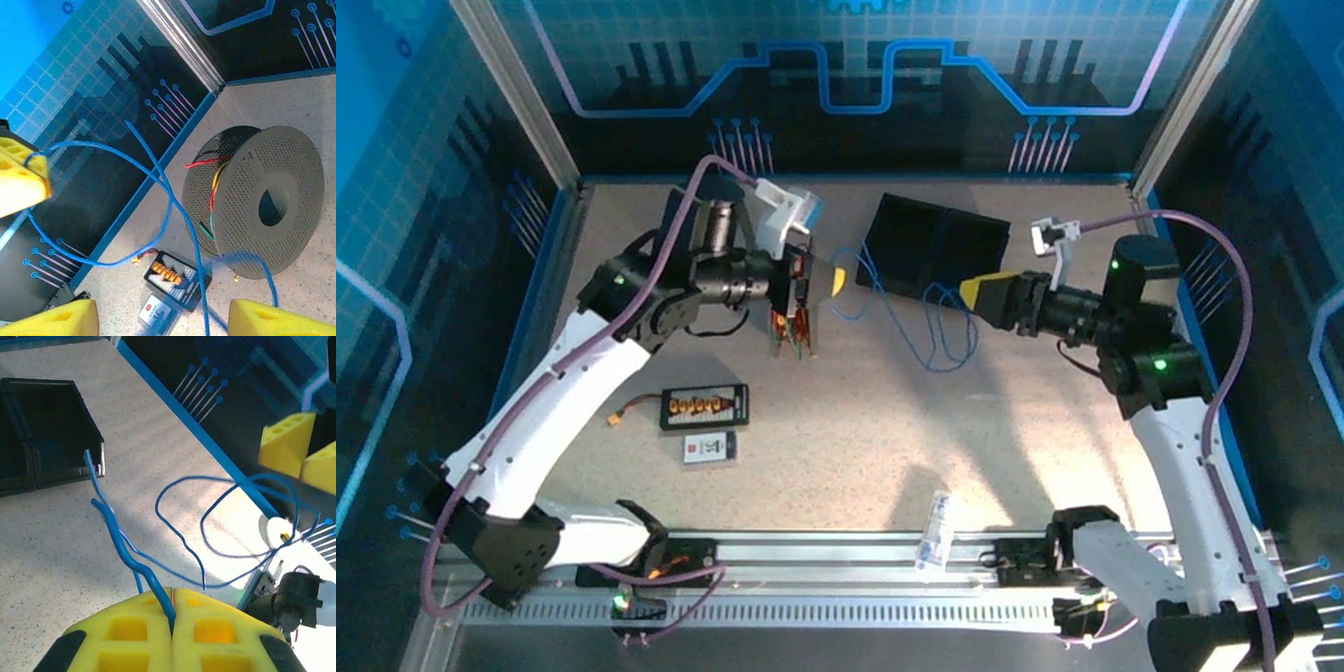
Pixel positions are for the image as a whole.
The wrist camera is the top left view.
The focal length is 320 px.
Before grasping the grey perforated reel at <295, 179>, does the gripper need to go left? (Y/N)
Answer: N.
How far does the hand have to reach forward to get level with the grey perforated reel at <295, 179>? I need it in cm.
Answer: About 31.2 cm.
